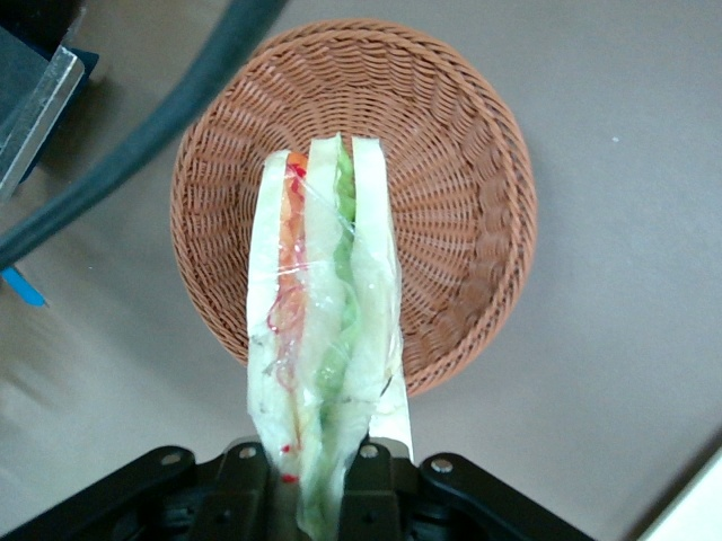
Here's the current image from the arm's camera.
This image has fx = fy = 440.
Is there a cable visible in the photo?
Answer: Yes, a thick dark cable crosses the upper left of the photo.
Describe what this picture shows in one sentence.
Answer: A black gripper holds a plastic-wrapped sandwich over a round woven basket on a grey surface, with a dark cable crossing the upper left.
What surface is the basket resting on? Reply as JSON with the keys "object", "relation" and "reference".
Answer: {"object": "basket", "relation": "on", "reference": "grey surface"}
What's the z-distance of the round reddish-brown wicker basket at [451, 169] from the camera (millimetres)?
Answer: About 345 millimeters
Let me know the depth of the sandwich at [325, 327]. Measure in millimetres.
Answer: About 123 millimeters
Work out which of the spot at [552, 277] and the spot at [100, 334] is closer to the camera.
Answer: The spot at [552, 277]
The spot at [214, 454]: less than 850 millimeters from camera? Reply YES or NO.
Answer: YES
